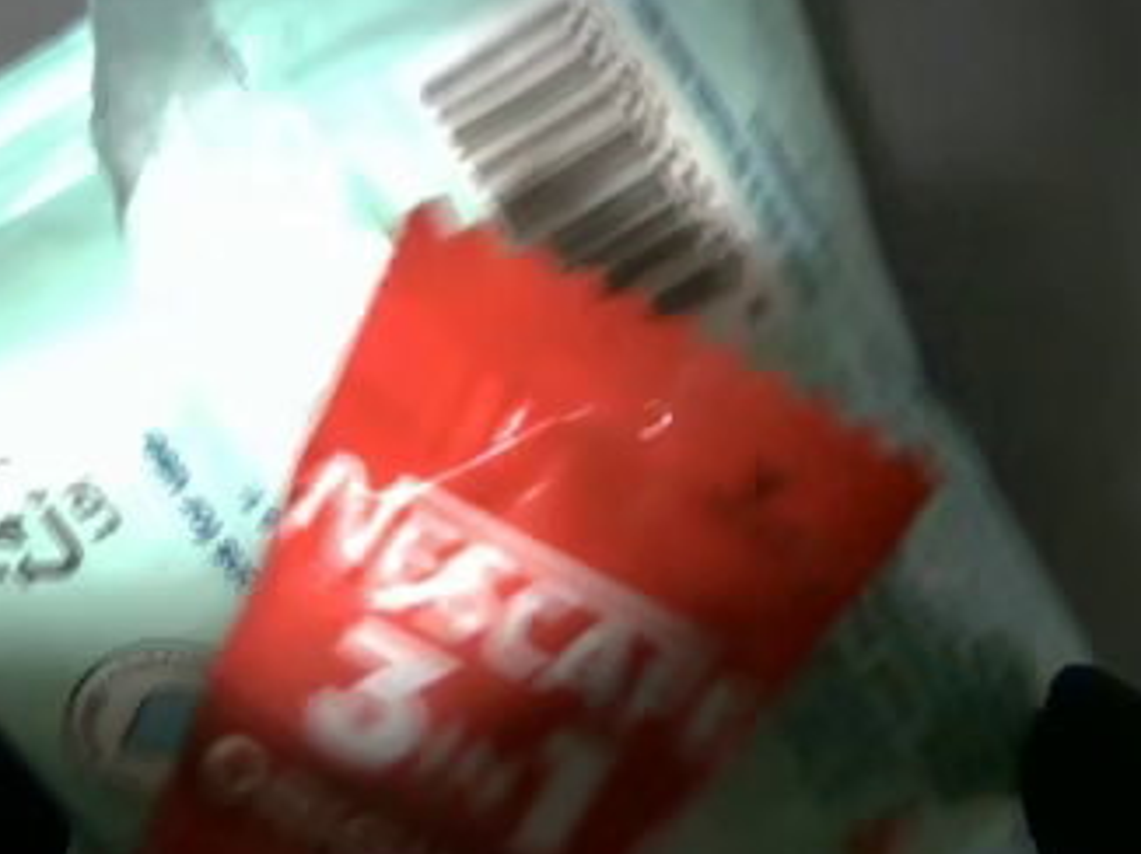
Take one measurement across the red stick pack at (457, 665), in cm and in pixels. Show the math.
Physical size ≈ 3.2 cm
Endpoints: (263, 576), (705, 779)
Size in the image = √((705 − 263)² + (779 − 576)²) = 486 px
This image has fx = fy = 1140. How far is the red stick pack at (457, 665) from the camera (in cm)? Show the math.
Distance = focal length × physical size ÷ size in the image = 1140 × 3.2 ÷ 486 = 7.5 cm
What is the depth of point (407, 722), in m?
0.072
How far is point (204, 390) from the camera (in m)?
0.074
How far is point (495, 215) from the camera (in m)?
0.078
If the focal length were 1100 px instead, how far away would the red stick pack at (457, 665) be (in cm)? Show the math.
Distance = focal length × physical size ÷ size in the image = 1100 × 3.2 ÷ 486 = 7.2 cm
